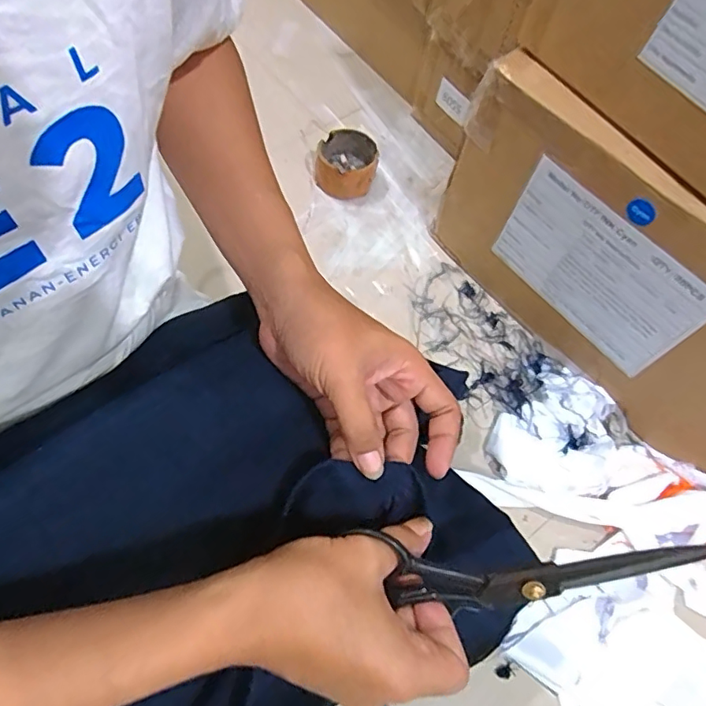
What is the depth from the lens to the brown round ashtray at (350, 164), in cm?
74.1
